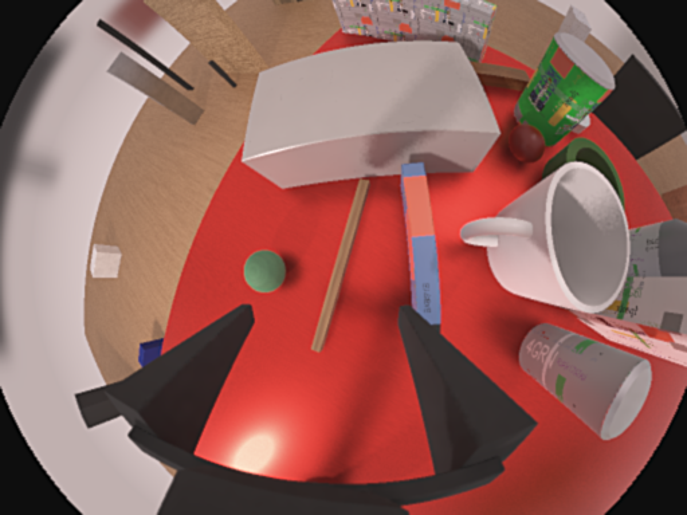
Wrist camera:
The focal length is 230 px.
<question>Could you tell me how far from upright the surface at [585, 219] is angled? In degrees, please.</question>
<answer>~1 degree</answer>
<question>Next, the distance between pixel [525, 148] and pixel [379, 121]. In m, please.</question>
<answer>~0.142 meters</answer>
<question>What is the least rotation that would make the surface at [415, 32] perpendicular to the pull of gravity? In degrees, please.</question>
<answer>~90 degrees</answer>
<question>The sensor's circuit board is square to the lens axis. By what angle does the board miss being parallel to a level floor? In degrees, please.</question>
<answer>~14 degrees</answer>
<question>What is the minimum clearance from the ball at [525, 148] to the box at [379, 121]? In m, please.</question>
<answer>~0.043 meters</answer>
